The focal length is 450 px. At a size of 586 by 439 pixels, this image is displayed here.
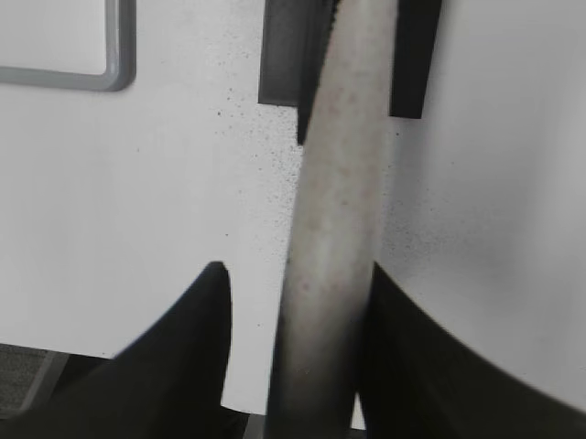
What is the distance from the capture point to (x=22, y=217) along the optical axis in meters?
0.249

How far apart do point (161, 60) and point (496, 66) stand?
0.509 feet

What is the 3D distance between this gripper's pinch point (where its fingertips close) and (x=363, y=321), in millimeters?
37

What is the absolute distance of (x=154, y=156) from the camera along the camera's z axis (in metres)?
0.231

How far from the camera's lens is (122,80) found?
21.7 centimetres

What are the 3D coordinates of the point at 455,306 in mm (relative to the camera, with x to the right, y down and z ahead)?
(85, 55, 240)

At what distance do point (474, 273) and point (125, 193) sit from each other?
7.36 inches

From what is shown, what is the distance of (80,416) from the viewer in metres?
0.059

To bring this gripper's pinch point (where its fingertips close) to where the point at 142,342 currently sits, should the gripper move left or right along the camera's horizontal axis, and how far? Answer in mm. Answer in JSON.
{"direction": "left", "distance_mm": 26}

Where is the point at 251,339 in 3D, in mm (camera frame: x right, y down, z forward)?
(-25, 79, 259)

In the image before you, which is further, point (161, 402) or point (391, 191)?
point (391, 191)

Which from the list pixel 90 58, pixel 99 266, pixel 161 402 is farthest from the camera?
pixel 99 266

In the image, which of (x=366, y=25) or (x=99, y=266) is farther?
(x=99, y=266)

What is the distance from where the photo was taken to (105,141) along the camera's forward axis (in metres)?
0.231

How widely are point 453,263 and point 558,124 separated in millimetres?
82

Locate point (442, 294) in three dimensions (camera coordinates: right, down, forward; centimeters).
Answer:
(7.8, 4.9, 23.9)

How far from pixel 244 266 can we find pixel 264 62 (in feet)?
0.352

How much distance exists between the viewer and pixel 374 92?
0.261ft

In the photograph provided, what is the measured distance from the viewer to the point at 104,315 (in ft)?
0.865

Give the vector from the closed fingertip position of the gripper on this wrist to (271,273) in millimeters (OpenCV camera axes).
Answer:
(-11, 13, 124)

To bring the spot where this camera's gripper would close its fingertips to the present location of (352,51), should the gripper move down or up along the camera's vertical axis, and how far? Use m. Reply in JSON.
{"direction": "up", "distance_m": 0.052}

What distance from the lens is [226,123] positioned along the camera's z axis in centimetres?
22.3

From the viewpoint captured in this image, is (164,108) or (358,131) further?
(164,108)

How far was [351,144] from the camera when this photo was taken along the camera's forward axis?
0.259 ft

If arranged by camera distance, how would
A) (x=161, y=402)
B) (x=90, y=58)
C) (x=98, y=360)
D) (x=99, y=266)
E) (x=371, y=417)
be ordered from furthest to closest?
1. (x=98, y=360)
2. (x=99, y=266)
3. (x=90, y=58)
4. (x=371, y=417)
5. (x=161, y=402)

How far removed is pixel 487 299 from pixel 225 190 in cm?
14.8
